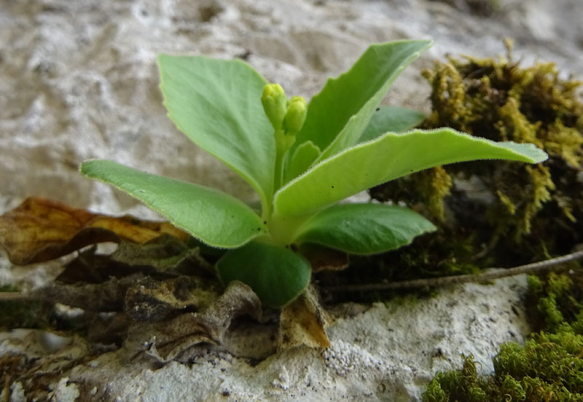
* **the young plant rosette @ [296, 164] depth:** 14.3 cm.
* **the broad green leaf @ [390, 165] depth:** 11.9 cm.
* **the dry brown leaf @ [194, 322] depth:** 12.4 cm.
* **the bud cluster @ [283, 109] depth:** 13.3 cm.
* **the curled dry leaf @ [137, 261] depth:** 13.4 cm.
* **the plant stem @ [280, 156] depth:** 13.9 cm.
